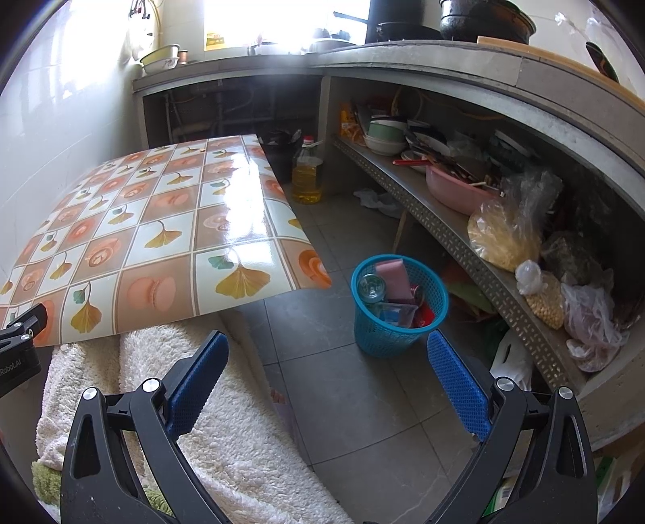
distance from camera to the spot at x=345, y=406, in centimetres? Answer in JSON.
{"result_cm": 55.8}
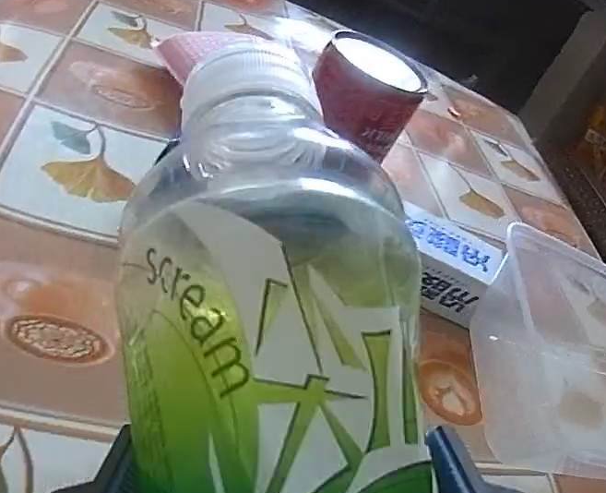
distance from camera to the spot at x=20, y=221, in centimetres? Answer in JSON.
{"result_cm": 23.4}
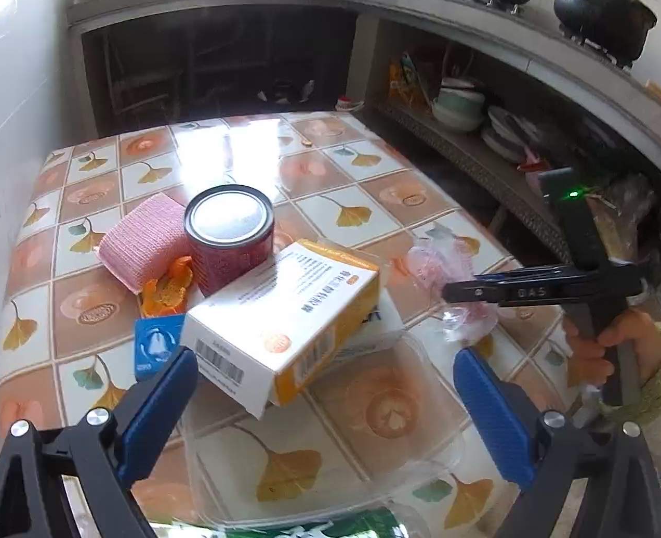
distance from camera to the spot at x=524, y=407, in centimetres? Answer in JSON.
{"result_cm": 7.5}
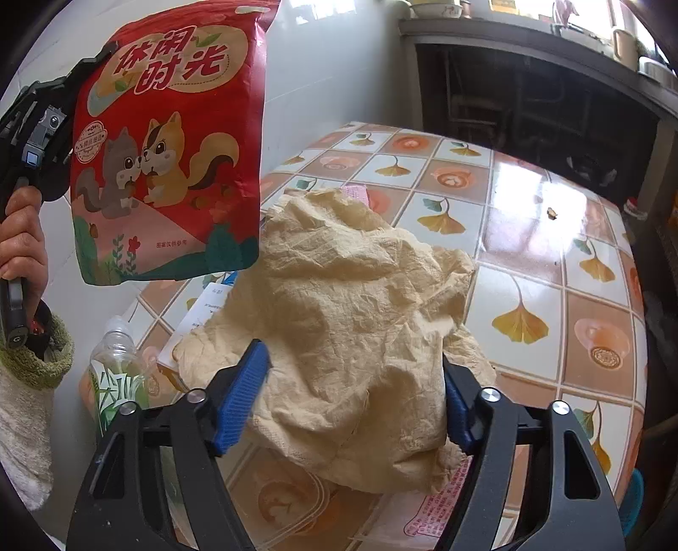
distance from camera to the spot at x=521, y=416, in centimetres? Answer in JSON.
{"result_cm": 6.3}
